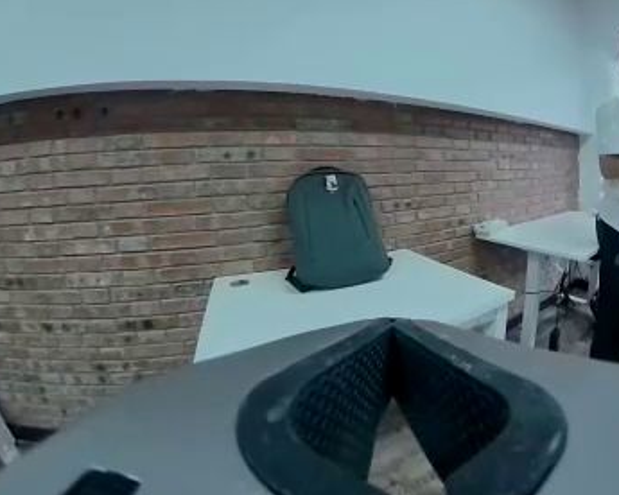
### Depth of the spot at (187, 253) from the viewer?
984 mm.

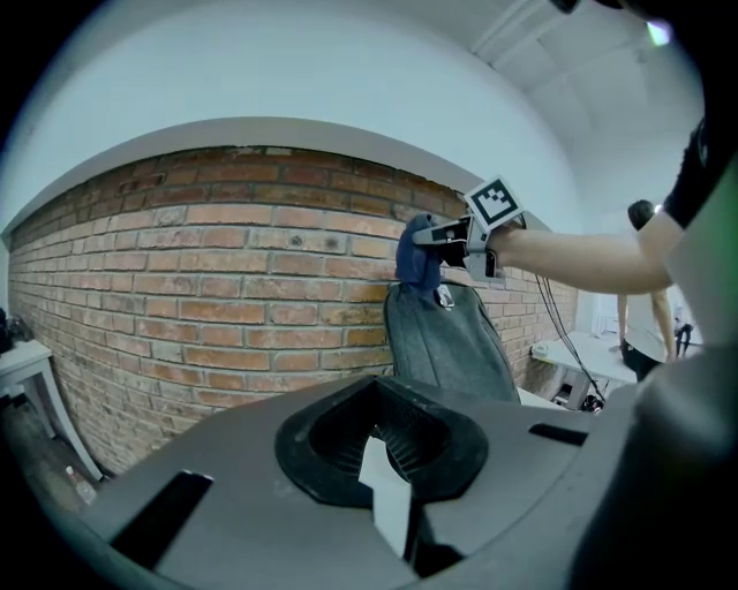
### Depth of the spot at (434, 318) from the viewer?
362 mm.

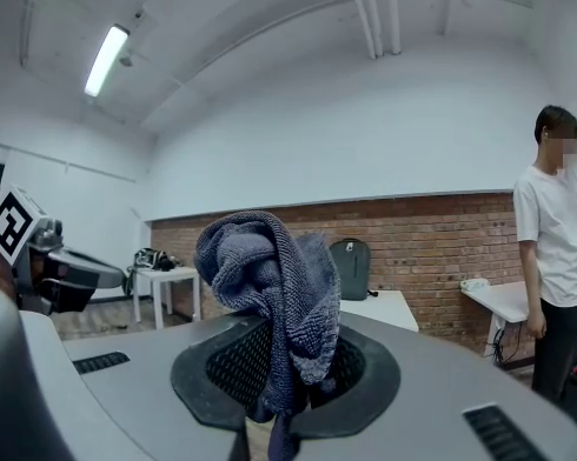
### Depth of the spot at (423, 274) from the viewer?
1041 mm.

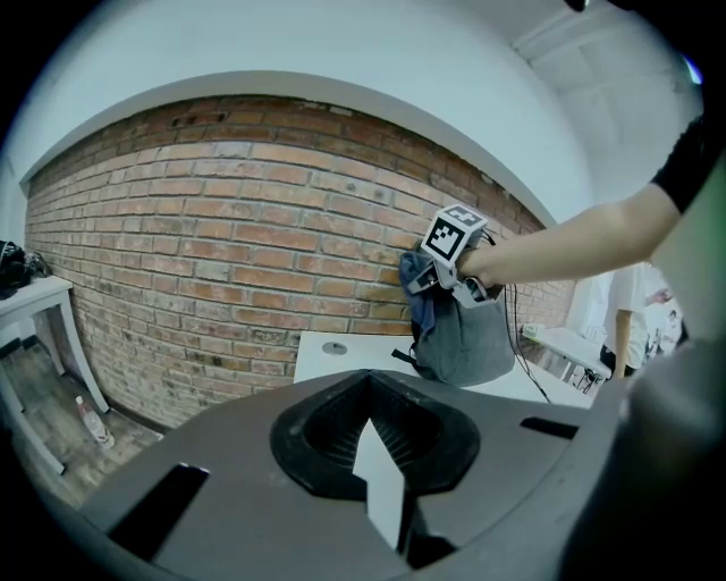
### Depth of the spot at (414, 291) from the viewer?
349 mm.

